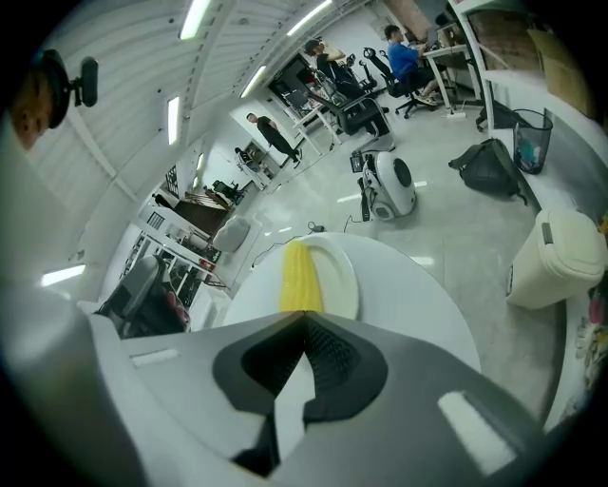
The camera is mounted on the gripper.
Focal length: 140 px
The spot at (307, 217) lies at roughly 5.2 feet from the camera.
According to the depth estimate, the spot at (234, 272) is 7.3 feet from the camera.
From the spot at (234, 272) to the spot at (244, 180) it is 12.5 feet.
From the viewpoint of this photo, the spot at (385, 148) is 4.2 feet away.
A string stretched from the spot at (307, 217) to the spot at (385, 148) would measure 3.8 feet.
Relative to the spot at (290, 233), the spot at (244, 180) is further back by 10.0 feet.
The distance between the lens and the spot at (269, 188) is 11.6 feet.
